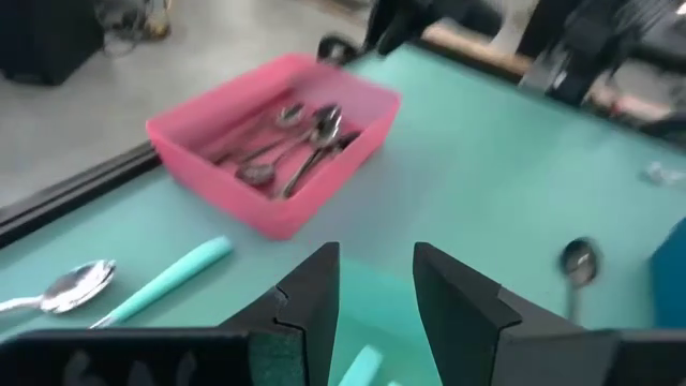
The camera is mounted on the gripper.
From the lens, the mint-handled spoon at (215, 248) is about 33.0 cm away.
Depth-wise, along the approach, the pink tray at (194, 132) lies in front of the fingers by 31.1 cm.
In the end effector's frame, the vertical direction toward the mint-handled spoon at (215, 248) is down.
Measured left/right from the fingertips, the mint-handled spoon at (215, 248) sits 13.5 cm left.
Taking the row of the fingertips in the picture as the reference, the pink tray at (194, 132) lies above it.
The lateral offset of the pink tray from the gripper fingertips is 19.0 cm left.
